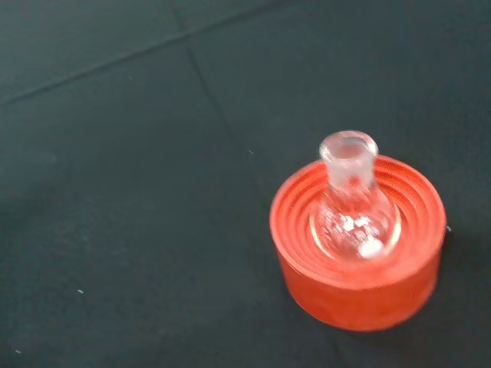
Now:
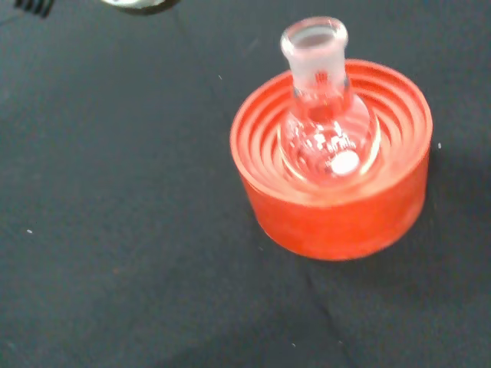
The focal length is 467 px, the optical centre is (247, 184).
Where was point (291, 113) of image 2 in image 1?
[324, 203]
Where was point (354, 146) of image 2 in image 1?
[378, 234]
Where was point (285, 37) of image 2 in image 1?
[325, 146]
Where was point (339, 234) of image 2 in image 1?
[365, 310]
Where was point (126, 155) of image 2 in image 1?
[167, 220]
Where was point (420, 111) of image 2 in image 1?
[433, 204]
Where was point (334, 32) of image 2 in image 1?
[366, 146]
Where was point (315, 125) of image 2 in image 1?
[345, 216]
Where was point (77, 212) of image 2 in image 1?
[123, 273]
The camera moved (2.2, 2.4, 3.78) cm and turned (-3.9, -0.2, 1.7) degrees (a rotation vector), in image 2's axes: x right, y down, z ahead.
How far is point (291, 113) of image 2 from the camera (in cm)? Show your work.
In image 1: (324, 203)
Lens distortion: small
With the camera's turn undone = (324, 203) rotated by (3.9, 0.2, -1.7) degrees = (326, 169)
Disparity in y = 169 - 113 = 56 px
Pixels from centre = 169 - 184 = -15 px
Depth = (focal length * move down - pixels from centre * move ahead) / disparity = (467 * 2.4 - (-15) * 3.78) / 56 = (1120.8 - (-56.7)) / 56 = 1177.5 / 56 = 21.0 cm
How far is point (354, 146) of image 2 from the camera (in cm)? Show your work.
In image 1: (378, 234)
Lens distortion: small
With the camera's turn undone = (378, 234) rotated by (3.9, 0.2, -1.7) degrees = (380, 198)
Disparity in y = 198 - 146 = 52 px
Pixels from centre = 198 - 184 = 14 px
Depth = (focal length * move down - pixels from centre * move ahead) / disparity = (467 * 2.4 - 14 * 3.78) / 52 = (1120.8 - 52.92) / 52 = 1067.88 / 52 = 20.5 cm
